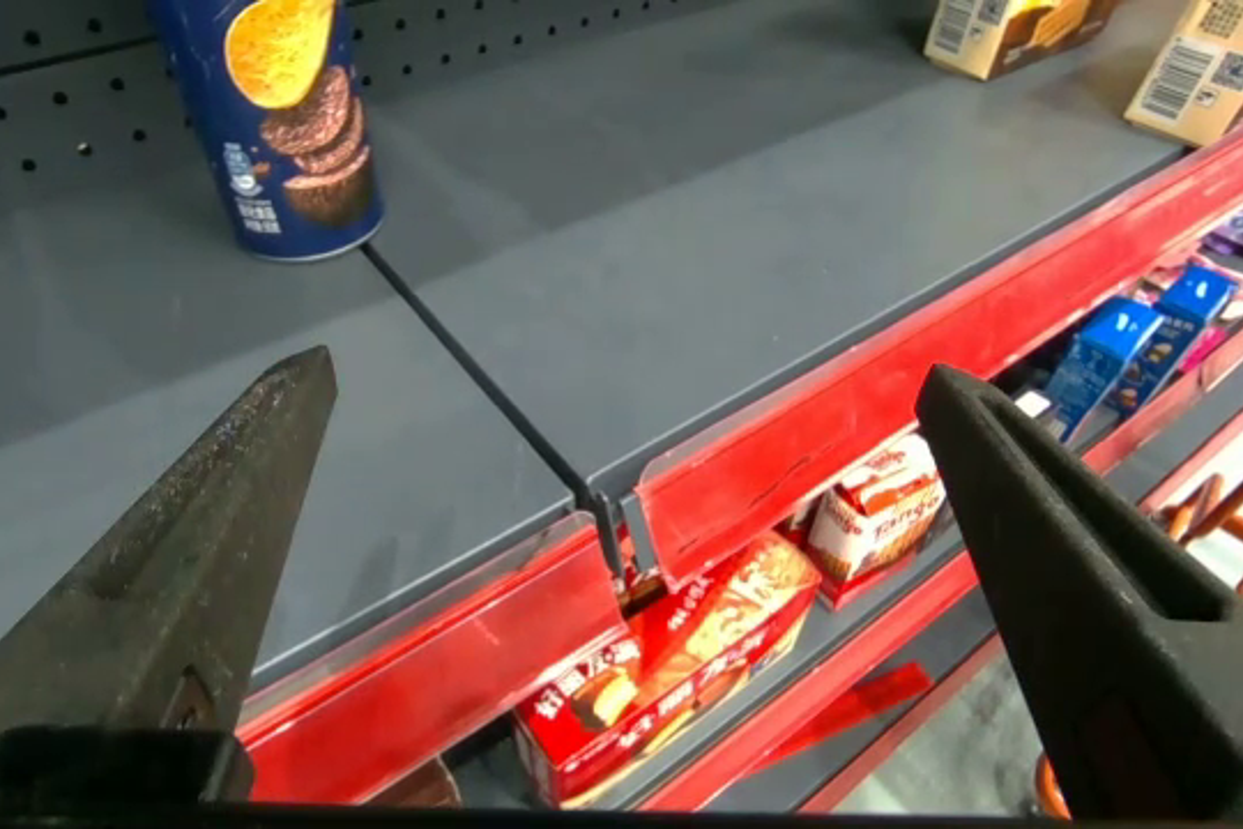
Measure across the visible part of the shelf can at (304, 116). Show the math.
Physical span ~ 5.7 cm
Opposite edges: (201, 136), (362, 105)
Span in pixels = sqrt((362 - 201)**2 + (136 - 105)**2) = 164 px
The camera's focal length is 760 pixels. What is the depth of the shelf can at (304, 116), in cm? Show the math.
Distance = focal length * physical span / span in pixels = 760 * 5.7 / 164 = 26.4 cm
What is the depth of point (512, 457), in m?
0.23
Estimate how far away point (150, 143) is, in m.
0.37
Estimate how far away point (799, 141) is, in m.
0.35
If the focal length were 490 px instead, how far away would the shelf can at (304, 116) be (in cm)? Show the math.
Distance = focal length * physical span / span in pixels = 490 * 5.7 / 164 = 17.0 cm
